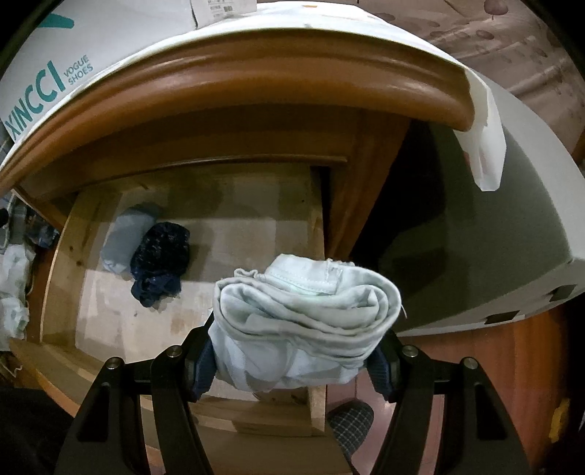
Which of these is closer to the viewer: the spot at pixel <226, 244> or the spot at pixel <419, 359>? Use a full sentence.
Looking at the spot at pixel <226, 244> and the spot at pixel <419, 359>, what sits nearer the lens is the spot at pixel <419, 359>.
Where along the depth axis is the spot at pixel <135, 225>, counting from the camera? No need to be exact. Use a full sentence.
The range from the camera to the spot at pixel <135, 225> is 23 cm.
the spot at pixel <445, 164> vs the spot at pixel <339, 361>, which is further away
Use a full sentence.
Out of the spot at pixel <445, 164> and the spot at pixel <339, 361>, the one further from the camera is the spot at pixel <445, 164>.
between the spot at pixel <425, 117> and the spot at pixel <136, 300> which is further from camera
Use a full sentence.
Of the two, the spot at pixel <425, 117> and the spot at pixel <136, 300>, the farther is the spot at pixel <136, 300>.
